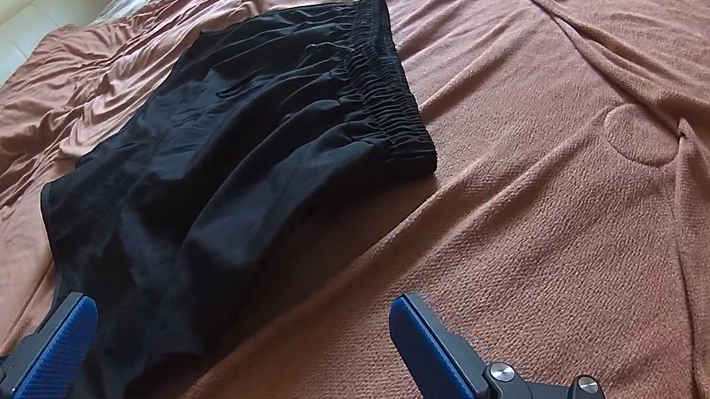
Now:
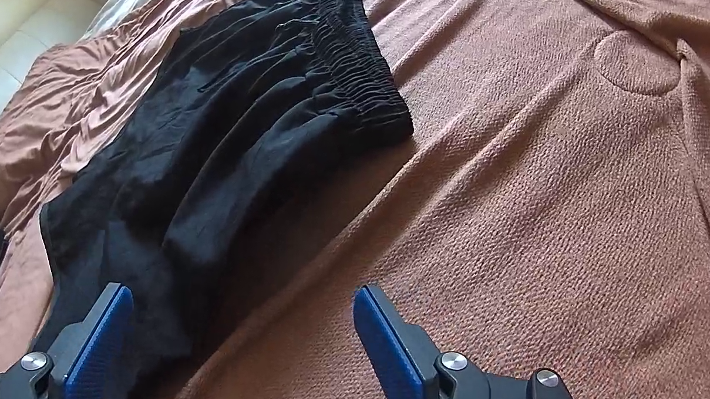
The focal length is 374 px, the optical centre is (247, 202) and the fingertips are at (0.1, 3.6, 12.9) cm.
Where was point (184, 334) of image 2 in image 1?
[197, 333]
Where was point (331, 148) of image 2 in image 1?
[364, 174]
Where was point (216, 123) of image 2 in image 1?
[244, 132]
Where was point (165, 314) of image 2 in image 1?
[177, 312]
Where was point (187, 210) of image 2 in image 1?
[212, 212]
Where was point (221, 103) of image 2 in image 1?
[251, 113]
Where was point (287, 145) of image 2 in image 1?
[327, 166]
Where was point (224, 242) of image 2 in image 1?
[254, 249]
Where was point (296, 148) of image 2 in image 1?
[335, 170]
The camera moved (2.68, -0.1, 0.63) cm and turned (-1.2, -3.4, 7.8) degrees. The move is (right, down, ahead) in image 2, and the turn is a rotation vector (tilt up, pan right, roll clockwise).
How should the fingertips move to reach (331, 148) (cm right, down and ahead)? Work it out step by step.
In image 1: (364, 174)
Lens distortion: small
With the camera's turn undone = (364, 174) rotated by (1.2, 3.4, -7.8) degrees = (384, 148)
Shift in x = 384 − 331 = 53 px
Pixels from centre = 384 − 247 = 137 px
Depth = (focal length × move right − pixels from centre × move ahead) ÷ shift = (374 × 2.68 − 137 × 0.63) ÷ 53 = (1002.32 − 86.31) ÷ 53 = 916.01 ÷ 53 = 17.3 cm
Right of the camera ≈ 4.0 cm
Down from the camera ≈ -2.6 cm
Offset = (right, down, depth) − fingertips = (4.0, -2.6, 17.3) − (0.1, 3.6, 12.9) = (3.9, -6.2, 4.4) cm
Would closing now pinch that exact spot? no
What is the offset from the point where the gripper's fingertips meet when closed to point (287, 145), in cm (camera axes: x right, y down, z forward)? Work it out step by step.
In image 1: (327, 166)
Lens distortion: small
With the camera's turn undone = (327, 166) rotated by (1.2, 3.4, -7.8) degrees = (344, 145)
Shift in x = 344 − 287 = 57 px
Pixels from centre = 344 − 247 = 97 px
Depth = (focal length × move right − pixels from centre × move ahead) ÷ shift = (374 × 2.68 − 97 × 0.63) ÷ 57 = (1002.32 − 61.11) ÷ 57 = 941.21 ÷ 57 = 16.5 cm
Right of the camera = (x − centre x) × depth ÷ focal length = (287 − 247) × 16.5 ÷ 374 = 1.8 cm
Down from the camera = (y − centre y) × depth ÷ focal length = (145 − 202) × 16.5 ÷ 374 = -2.5 cm
Offset = (right, down, depth) − fingertips = (1.8, -2.5, 16.5) − (0.1, 3.6, 12.9) = (1.7, -6.1, 3.6) cm
Would closing now pinch that exact spot? no
